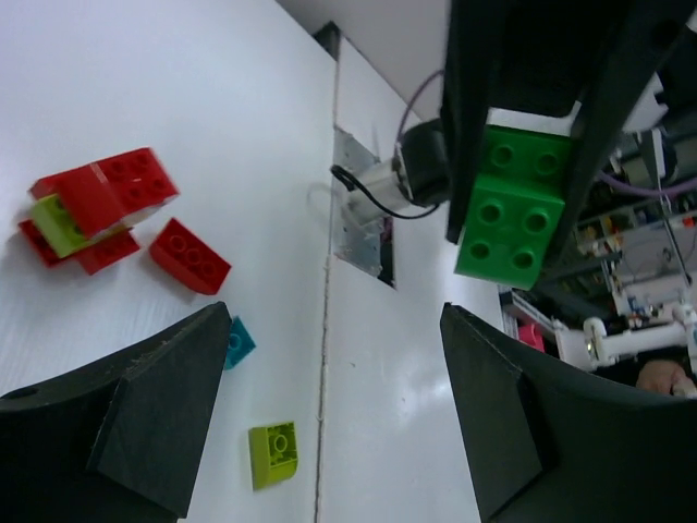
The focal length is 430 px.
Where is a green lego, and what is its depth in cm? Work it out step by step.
Location: (272, 444)
Opposite edges: (270, 426), (276, 481)
Size in the image = sqrt((276 - 270)^2 + (481 - 426)^2) = 55 px
True size: about 4.3 cm
Depth = focal length * true size / size in the image = 430 * 4.3 / 55 = 33.6 cm
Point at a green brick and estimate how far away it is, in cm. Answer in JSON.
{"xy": [51, 218], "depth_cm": 23.3}
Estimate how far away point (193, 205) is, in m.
0.376
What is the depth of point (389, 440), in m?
0.481
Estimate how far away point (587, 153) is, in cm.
14.6
